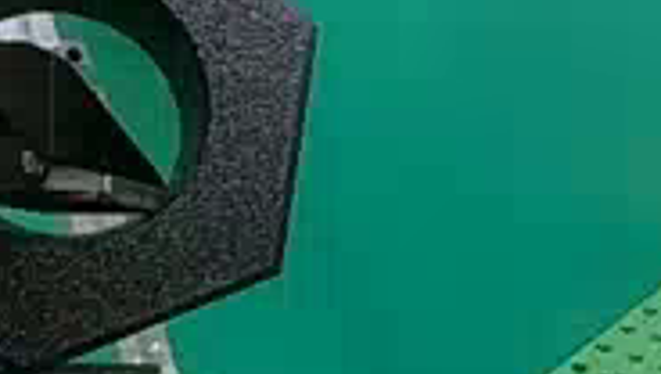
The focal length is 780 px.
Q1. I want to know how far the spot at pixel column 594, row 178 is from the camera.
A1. ~37.1in

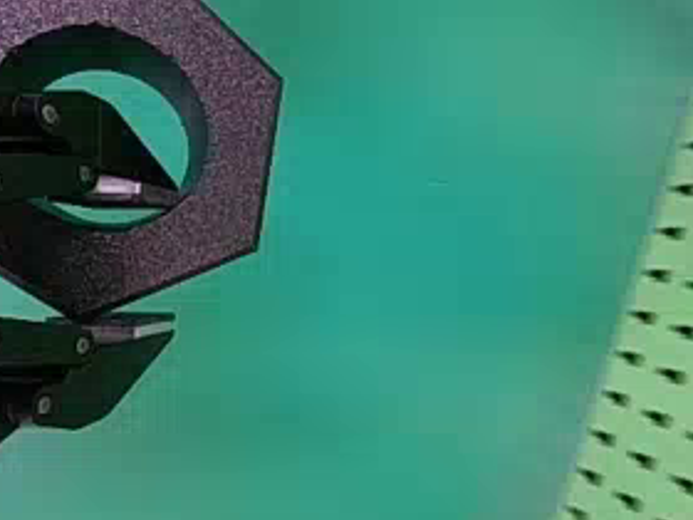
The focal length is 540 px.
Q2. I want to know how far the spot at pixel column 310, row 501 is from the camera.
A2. ~23.5in

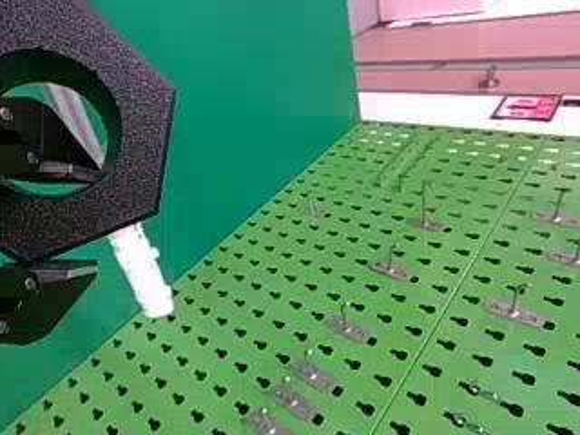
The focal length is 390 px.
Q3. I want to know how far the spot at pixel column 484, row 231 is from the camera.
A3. ~30.5in

